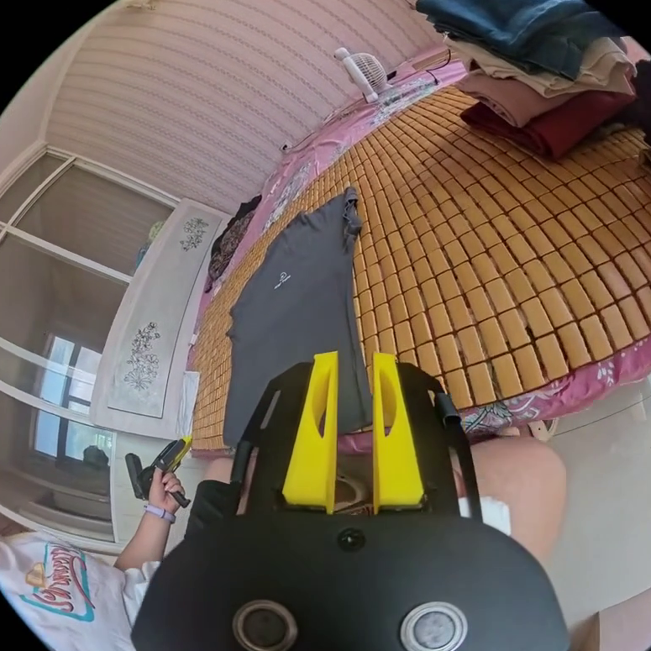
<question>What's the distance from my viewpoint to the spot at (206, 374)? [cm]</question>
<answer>91.4 cm</answer>
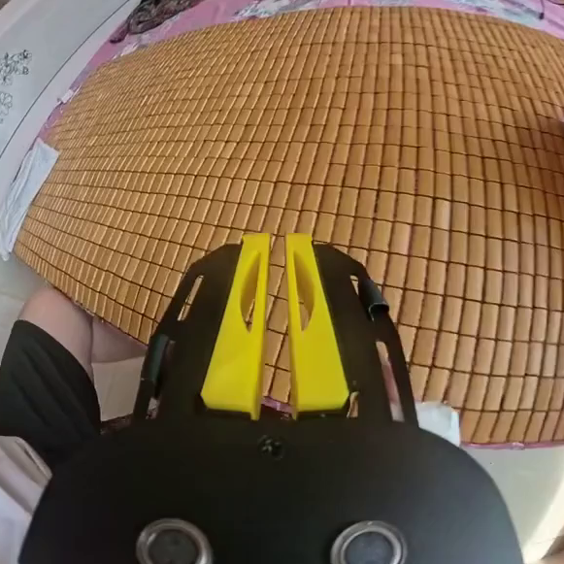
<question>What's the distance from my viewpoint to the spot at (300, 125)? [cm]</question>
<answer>39.0 cm</answer>
